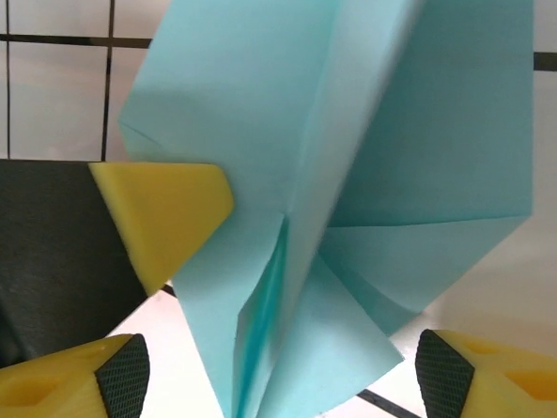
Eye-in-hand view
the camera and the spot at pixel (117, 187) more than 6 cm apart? Yes
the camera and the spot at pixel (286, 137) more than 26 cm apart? No
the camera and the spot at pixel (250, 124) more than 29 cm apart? No
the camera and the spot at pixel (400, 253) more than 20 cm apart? No
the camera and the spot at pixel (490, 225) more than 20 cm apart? No
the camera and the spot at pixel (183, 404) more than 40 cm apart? No
